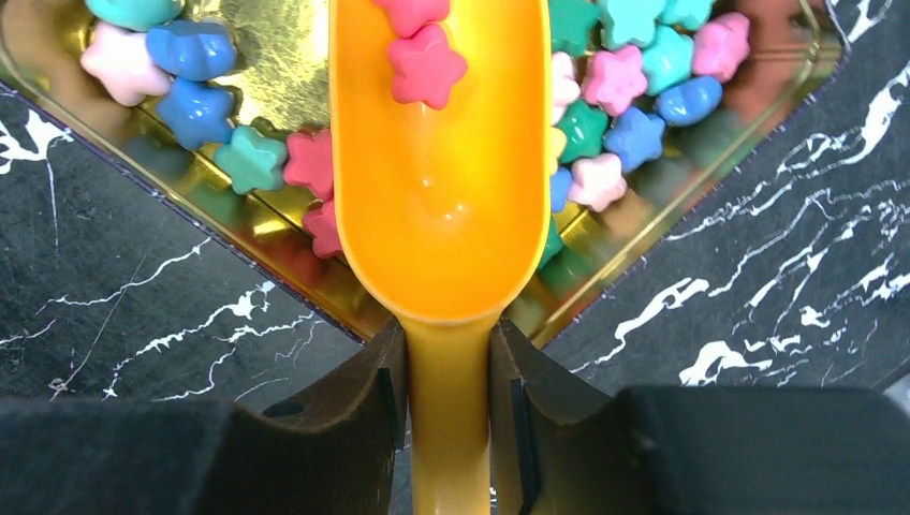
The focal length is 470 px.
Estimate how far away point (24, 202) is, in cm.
16.2
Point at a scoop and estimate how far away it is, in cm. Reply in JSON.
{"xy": [440, 171], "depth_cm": 15.0}
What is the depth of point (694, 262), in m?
0.223
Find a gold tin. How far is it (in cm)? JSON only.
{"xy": [279, 79], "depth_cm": 15.6}
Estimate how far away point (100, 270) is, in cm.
17.5
